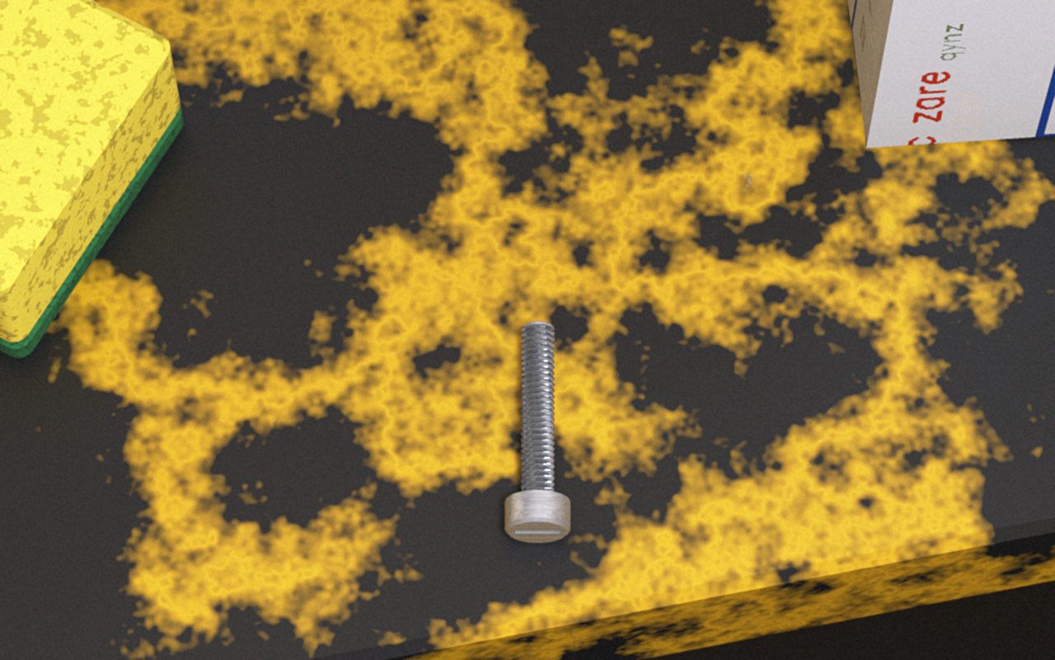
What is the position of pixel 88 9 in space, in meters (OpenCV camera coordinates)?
(-0.078, -0.057, 0.655)

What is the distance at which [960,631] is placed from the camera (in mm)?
1478

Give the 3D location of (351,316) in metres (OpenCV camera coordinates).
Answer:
(-0.032, -0.002, 0.665)

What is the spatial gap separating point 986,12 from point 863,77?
45 mm

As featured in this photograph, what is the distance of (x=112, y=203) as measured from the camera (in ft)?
2.176

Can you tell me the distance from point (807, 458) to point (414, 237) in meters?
0.082

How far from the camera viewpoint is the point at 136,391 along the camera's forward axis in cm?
65.9

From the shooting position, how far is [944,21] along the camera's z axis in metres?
0.636

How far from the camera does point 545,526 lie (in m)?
0.639

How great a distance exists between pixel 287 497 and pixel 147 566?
0.027 meters

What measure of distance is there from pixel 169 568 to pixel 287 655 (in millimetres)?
26

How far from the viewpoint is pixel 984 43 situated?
2.113 ft

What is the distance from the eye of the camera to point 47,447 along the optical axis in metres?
0.654

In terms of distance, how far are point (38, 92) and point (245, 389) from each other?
0.210ft

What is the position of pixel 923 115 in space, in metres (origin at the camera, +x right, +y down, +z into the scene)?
(0.072, -0.039, 0.667)

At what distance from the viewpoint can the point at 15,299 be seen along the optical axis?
64.0 cm

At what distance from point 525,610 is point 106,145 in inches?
4.30

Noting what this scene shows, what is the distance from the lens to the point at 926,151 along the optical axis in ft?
2.226
